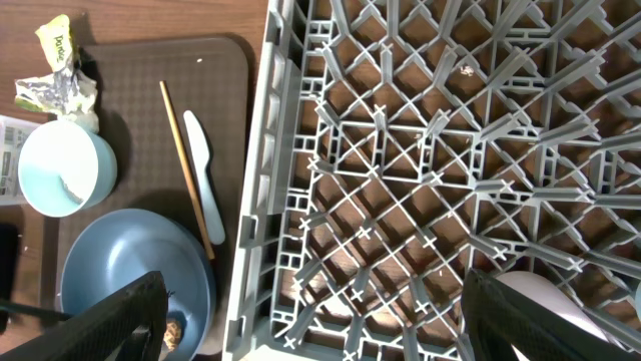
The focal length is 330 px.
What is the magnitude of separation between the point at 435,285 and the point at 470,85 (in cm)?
21.4

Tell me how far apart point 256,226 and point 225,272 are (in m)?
0.12

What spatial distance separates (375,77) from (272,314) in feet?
0.96

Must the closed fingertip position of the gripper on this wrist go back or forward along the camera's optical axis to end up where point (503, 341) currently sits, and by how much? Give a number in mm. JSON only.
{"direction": "back", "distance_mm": 27}

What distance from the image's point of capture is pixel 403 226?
0.35 meters

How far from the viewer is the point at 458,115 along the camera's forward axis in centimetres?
34.0

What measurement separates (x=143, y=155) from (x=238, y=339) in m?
0.27

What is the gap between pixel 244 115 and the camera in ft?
1.32

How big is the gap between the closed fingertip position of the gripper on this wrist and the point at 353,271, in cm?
28.2

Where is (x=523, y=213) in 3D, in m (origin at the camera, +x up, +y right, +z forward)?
(-0.034, 0.206, 0.323)

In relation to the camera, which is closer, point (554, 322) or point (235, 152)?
point (554, 322)

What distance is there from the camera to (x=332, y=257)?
370 millimetres

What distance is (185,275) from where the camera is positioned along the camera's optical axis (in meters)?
0.41

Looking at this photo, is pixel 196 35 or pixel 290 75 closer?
pixel 290 75

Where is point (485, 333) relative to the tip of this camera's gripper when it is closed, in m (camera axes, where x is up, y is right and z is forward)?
(-0.001, 0.039, -0.020)

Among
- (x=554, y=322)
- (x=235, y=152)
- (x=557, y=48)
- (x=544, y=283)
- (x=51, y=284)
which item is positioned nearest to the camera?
(x=554, y=322)

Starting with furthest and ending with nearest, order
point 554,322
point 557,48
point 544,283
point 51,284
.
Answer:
1. point 51,284
2. point 557,48
3. point 544,283
4. point 554,322

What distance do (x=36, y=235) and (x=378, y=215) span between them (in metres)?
0.49

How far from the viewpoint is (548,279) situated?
0.31 m

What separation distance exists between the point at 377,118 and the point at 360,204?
98 mm

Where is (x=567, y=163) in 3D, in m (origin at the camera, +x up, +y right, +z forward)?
(0.014, 0.240, 0.309)

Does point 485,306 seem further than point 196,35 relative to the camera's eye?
No

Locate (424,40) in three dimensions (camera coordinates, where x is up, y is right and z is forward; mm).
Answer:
(152, 117, 356)

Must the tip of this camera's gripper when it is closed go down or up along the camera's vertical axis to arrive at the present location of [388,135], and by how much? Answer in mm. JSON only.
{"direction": "up", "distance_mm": 81}

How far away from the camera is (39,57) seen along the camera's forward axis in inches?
19.23

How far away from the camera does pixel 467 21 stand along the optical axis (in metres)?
0.35

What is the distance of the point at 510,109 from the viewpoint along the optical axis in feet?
1.08
